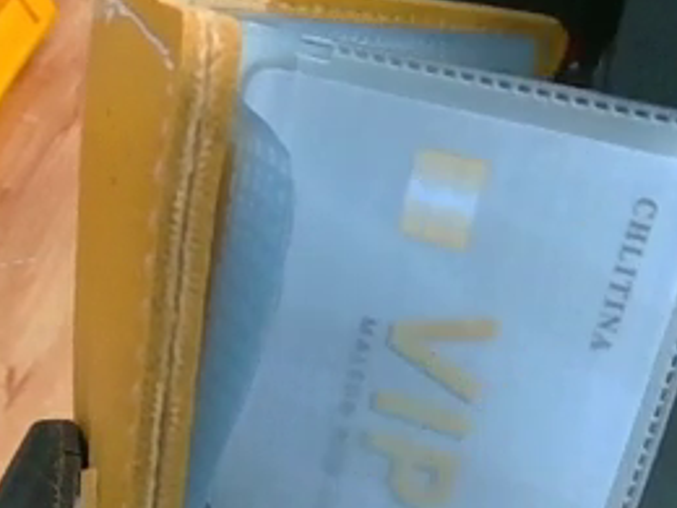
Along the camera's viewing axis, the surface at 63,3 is 665 millimeters out.
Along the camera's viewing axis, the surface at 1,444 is 546 millimeters out.
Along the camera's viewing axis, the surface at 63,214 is 608 millimeters out.
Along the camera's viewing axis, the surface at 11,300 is 579 millimeters out.
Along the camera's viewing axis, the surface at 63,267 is 595 millimeters out.
